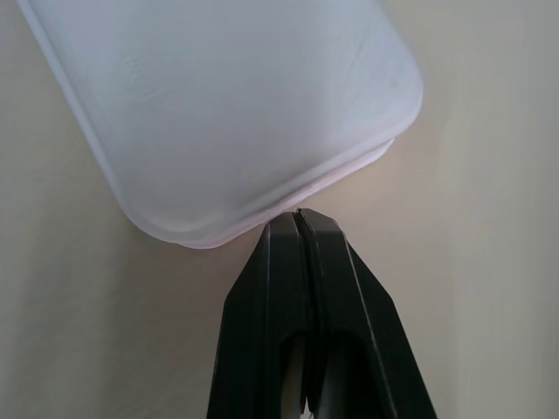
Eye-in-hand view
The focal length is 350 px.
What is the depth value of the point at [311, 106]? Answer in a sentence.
As far as I can tell, the point at [311, 106] is 97mm from the camera.
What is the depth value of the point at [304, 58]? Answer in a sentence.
As far as I can tell, the point at [304, 58] is 101mm from the camera.
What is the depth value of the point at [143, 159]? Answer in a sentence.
As far as I can tell, the point at [143, 159] is 93mm from the camera.
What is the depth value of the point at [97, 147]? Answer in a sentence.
As far as I can tell, the point at [97, 147] is 98mm from the camera.
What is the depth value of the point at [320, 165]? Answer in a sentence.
As far as I can tell, the point at [320, 165] is 94mm from the camera.
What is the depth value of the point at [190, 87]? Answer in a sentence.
As far as I can tell, the point at [190, 87] is 97mm from the camera.
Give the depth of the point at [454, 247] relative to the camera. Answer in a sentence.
The camera is separated from the point at [454, 247] by 106mm.
